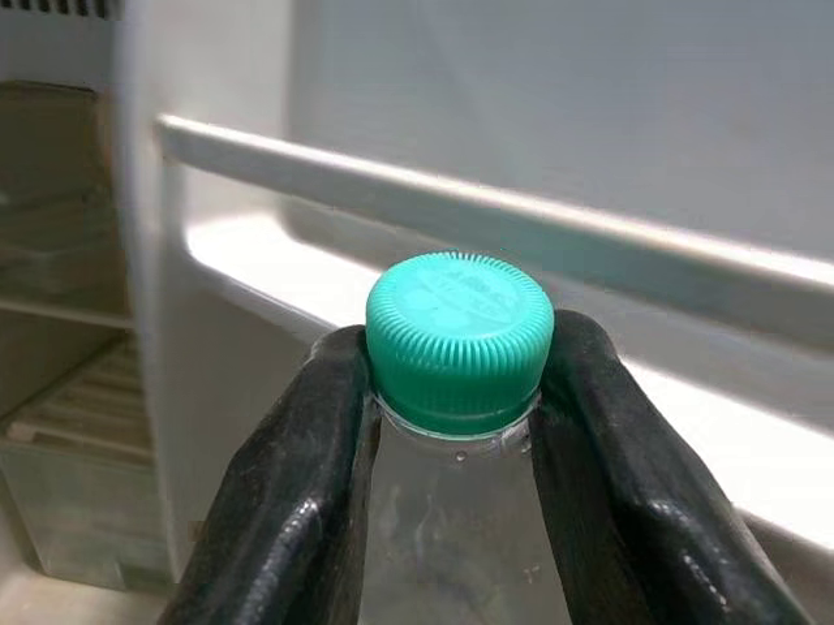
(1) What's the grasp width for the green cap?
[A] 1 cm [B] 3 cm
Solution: [B]
